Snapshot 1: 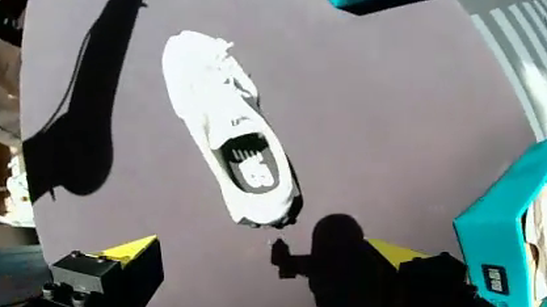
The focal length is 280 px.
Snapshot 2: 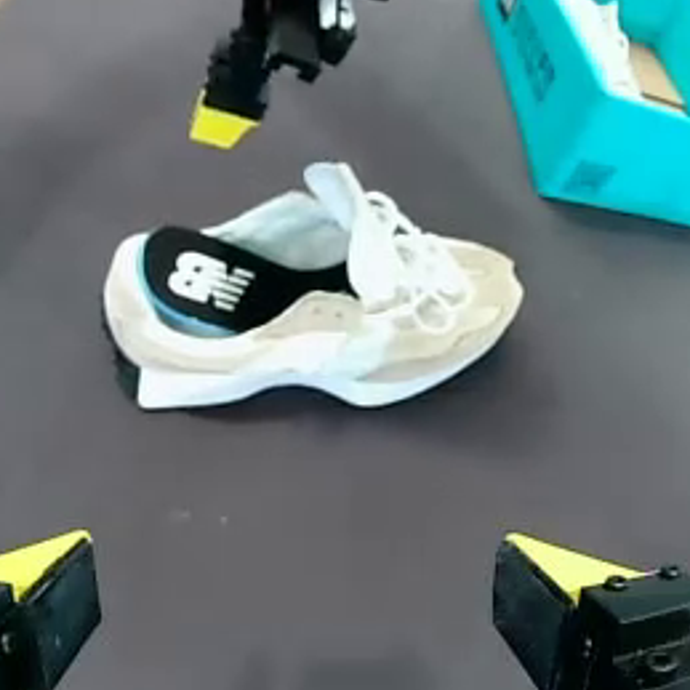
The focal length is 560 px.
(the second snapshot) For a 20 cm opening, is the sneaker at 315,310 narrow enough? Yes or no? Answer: yes
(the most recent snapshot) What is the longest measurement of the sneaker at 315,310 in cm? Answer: I'd put the sneaker at 315,310 at 24 cm.
